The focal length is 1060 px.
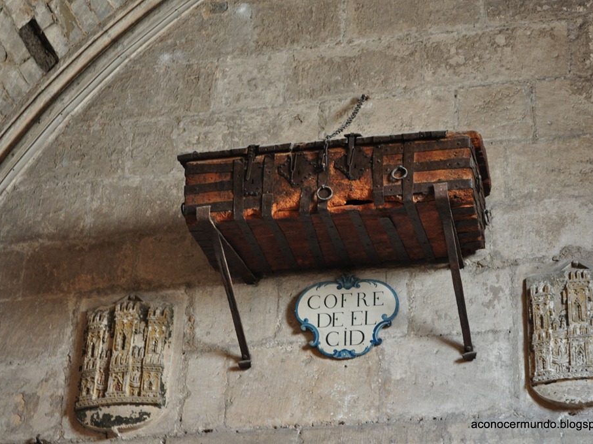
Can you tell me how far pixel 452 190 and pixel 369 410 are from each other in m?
0.83

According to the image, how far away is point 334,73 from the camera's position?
14.7ft

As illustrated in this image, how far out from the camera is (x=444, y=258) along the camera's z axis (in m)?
3.92

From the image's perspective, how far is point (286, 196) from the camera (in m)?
3.66

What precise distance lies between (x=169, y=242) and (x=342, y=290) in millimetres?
785

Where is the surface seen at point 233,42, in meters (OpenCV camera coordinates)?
(-0.28, -0.81, 4.75)

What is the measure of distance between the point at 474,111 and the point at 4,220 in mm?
2035

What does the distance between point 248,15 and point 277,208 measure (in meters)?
1.46

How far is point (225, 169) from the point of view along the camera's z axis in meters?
3.74

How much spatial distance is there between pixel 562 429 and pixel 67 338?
191 cm

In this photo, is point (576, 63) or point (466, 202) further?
point (576, 63)

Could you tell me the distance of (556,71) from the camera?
423 cm

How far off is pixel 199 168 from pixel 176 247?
0.60 meters

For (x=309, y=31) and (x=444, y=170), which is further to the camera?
(x=309, y=31)

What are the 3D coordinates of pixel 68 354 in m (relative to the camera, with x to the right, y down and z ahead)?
(-0.88, 0.51, 4.11)

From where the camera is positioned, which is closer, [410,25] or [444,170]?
[444,170]

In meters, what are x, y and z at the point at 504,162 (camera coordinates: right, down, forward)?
(0.80, -0.23, 4.07)

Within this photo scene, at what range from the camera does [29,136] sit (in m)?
4.70

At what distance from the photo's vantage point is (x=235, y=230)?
12.2 ft

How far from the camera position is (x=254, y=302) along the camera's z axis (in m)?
4.02

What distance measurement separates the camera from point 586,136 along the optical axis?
4.04 m
